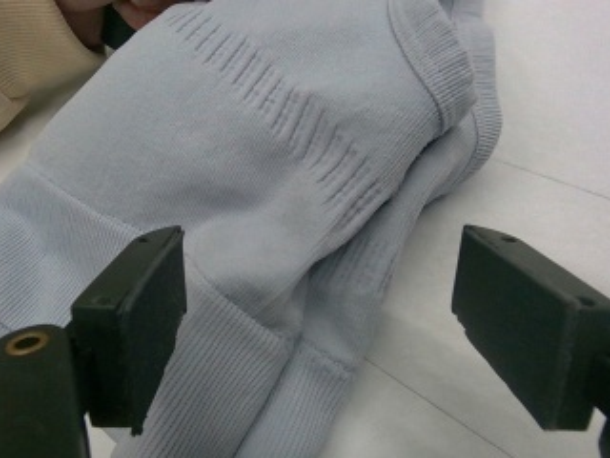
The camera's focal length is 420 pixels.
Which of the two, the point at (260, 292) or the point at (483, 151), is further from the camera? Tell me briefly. The point at (483, 151) is deeper.
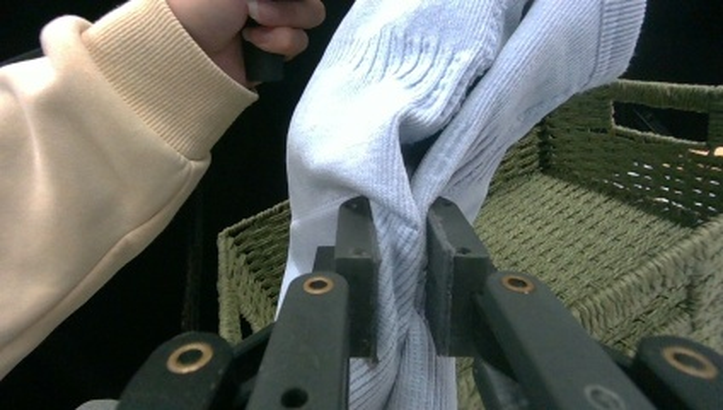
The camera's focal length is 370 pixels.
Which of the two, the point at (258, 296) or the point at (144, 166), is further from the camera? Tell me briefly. The point at (258, 296) is deeper.
